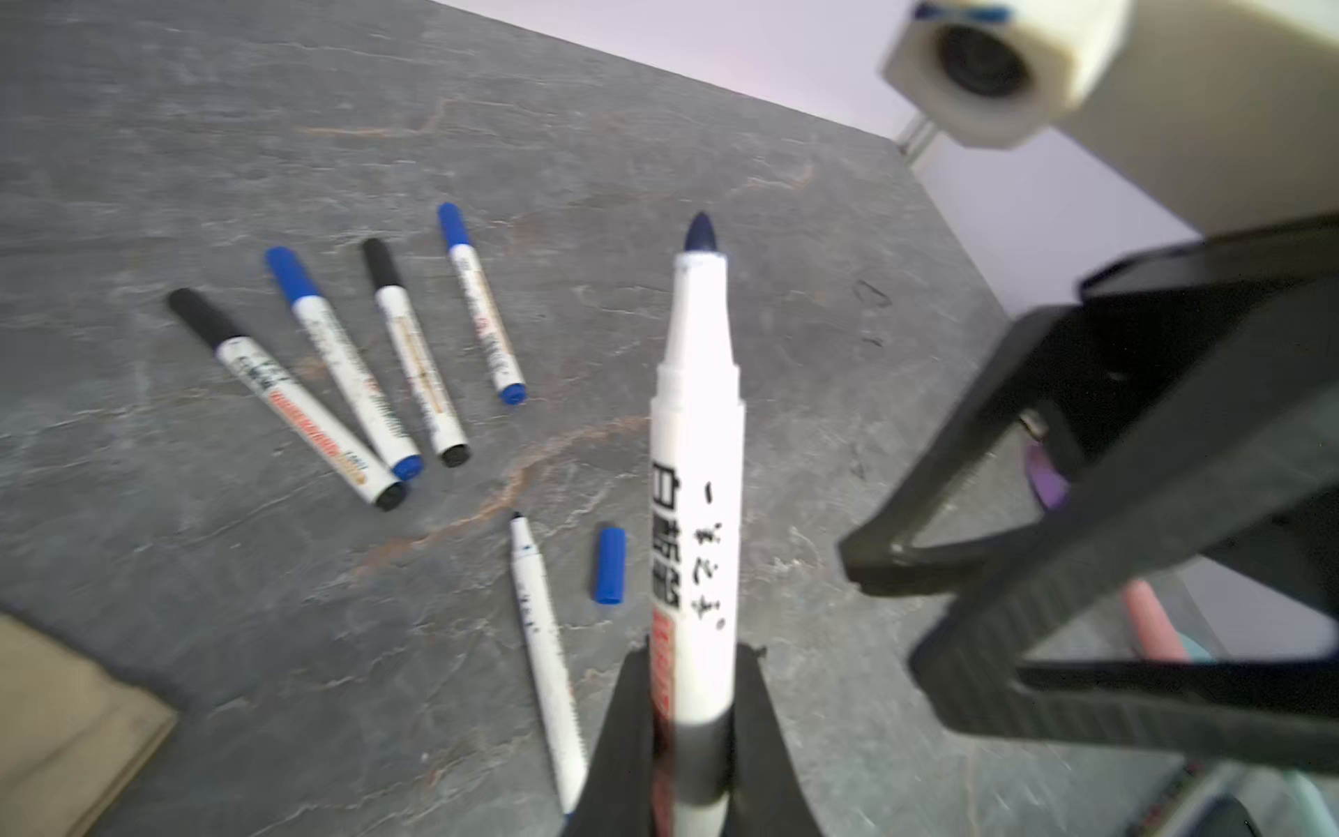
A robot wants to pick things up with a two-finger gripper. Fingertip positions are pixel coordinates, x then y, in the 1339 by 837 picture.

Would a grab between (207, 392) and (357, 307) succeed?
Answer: Yes

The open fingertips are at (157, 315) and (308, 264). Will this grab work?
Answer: No

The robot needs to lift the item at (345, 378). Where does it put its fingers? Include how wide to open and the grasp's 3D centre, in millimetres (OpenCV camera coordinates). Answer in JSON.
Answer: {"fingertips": [[241, 409], [372, 356]], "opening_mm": 57, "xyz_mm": [-180, -14, 230]}

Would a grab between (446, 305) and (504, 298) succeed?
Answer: Yes

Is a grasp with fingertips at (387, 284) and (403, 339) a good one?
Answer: No

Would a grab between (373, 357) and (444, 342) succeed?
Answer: Yes

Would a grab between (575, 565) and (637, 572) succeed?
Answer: Yes

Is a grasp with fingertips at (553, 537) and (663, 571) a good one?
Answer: Yes

